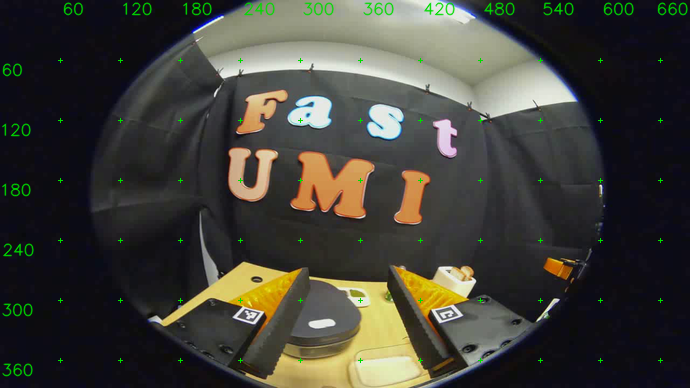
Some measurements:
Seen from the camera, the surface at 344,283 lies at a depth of 765 mm.
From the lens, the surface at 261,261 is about 838 mm away.
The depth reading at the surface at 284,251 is 825 mm.
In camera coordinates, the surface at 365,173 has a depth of 809 mm.
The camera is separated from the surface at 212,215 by 846 mm.
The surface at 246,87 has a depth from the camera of 766 mm.
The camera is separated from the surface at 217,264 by 861 mm.
